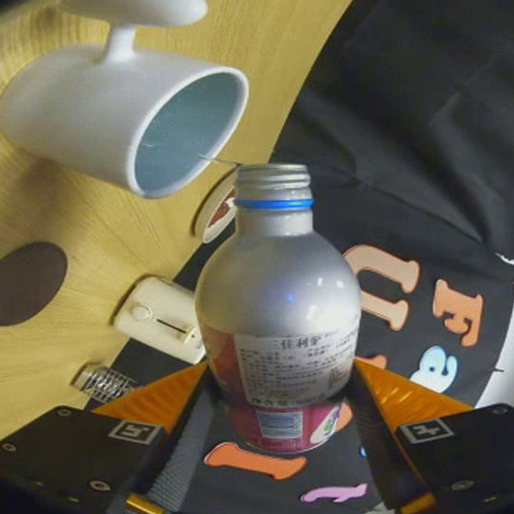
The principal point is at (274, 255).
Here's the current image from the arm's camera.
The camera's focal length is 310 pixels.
In the camera's frame, with x right, y down, z forward, what is the (x, y, z) position of the silver bottle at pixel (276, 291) in centimeters? 0.1, 1.3, 9.6
Where is the white cup located with respect to the camera? Answer as x, y, z in centimeters, with axes x right, y down, z forward. -5.3, -5.6, 7.7
